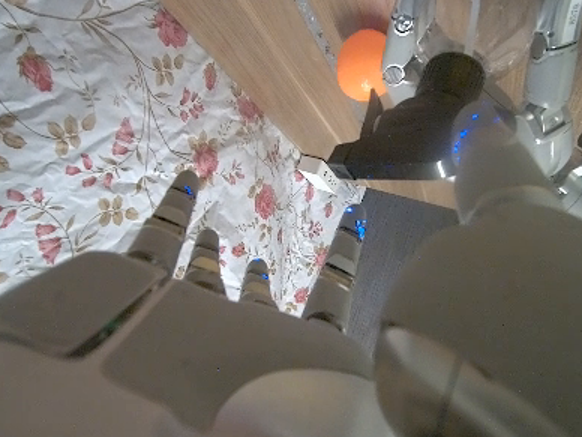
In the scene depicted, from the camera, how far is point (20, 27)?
41.6cm

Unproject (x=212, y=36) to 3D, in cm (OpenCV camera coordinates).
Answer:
(-13.0, -27.7, 56.4)

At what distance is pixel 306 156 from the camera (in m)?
0.910

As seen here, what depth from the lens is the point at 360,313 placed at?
187.5cm

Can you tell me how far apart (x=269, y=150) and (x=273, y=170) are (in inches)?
1.76

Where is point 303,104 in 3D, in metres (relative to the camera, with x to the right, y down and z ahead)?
(0.025, -0.205, 0.658)

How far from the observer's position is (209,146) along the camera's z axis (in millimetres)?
645

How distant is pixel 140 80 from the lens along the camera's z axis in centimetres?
52.9

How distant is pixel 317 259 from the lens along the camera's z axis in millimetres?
1055

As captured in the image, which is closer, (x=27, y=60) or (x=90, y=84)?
(x=27, y=60)

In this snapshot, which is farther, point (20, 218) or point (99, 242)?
point (99, 242)

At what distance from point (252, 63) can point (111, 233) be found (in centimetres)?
35.1

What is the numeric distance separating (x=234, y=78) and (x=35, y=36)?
1.052ft

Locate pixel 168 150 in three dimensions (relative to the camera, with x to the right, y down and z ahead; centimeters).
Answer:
(-21.0, -10.7, 58.5)

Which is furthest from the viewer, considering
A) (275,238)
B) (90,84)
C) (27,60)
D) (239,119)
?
(275,238)

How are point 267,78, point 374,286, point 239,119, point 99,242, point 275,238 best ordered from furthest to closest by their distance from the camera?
1. point 374,286
2. point 275,238
3. point 239,119
4. point 267,78
5. point 99,242

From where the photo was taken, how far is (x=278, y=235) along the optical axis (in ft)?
2.799

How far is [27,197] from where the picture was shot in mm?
448

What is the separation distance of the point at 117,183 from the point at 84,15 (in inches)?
8.43

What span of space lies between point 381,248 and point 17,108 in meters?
1.827

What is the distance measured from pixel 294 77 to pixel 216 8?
0.500 feet

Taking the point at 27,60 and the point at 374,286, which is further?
the point at 374,286

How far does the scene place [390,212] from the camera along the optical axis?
2054 mm
